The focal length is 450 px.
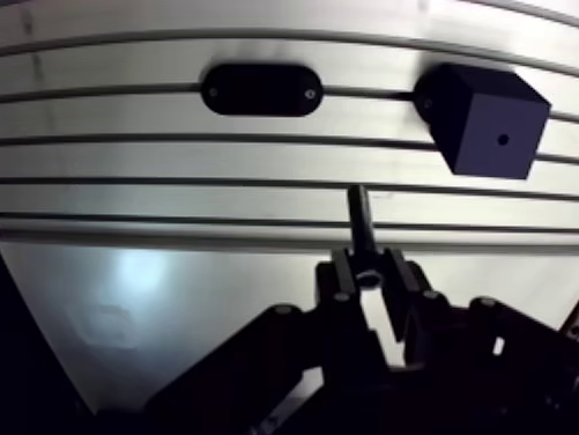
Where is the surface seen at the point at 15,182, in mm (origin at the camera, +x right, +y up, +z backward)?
(-309, 41, -431)

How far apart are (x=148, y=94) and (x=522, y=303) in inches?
20.81

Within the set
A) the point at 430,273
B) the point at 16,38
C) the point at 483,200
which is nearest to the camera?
the point at 16,38

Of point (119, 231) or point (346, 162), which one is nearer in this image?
point (346, 162)

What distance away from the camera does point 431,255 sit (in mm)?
482

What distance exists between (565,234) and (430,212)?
7.93 inches

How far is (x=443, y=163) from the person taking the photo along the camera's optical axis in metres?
0.421

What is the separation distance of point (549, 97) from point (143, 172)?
41.1 cm

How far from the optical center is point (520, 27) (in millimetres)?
329

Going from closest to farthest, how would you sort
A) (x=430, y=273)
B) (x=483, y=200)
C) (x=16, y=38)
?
(x=16, y=38) < (x=483, y=200) < (x=430, y=273)

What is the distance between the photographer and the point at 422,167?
423 mm

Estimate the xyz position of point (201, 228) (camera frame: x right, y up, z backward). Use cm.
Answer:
(-9.4, -1.2, -47.2)

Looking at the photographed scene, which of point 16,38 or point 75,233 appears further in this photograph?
point 75,233

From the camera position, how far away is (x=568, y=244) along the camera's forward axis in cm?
49.0

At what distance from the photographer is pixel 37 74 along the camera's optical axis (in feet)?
1.158

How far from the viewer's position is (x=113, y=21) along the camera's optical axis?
1.079 ft

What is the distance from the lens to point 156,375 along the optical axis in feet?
2.083

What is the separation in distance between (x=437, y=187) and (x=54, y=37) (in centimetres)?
40.1

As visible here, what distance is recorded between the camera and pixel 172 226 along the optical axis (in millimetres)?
470

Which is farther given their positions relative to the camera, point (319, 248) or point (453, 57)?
point (319, 248)

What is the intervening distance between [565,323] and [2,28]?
819mm

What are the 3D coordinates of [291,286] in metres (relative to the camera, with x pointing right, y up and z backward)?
(0.003, -0.079, -0.510)

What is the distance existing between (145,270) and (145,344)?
0.152m
